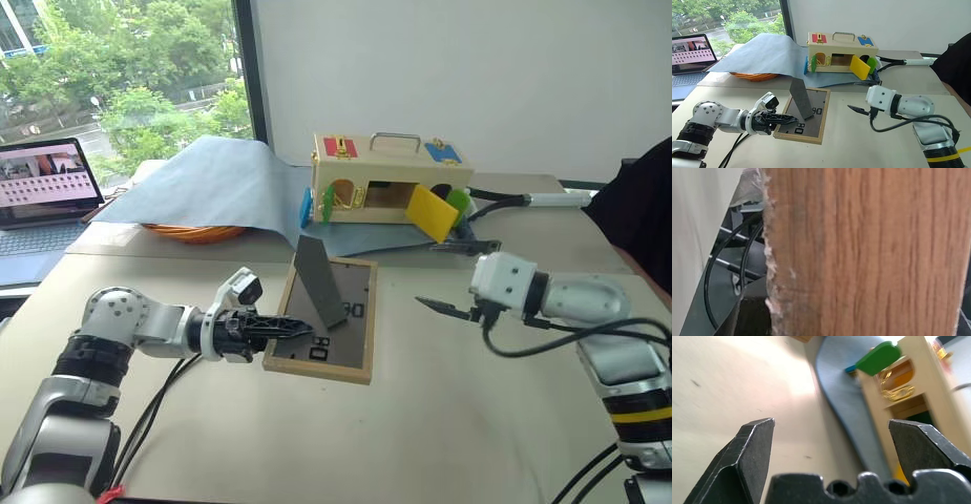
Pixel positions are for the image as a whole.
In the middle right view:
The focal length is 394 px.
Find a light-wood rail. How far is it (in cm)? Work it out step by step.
Pixel: (874, 246)
Endpoints: (766, 257), (968, 257)
Size in pixels = 968 - 766 = 202 px
Physical size ~ 2.9 cm
Distance = focal length * physical size / size in pixels = 394 * 2.9 / 202 = 5.7 cm
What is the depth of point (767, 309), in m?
0.074
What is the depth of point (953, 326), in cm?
5.8
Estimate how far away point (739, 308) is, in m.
0.075
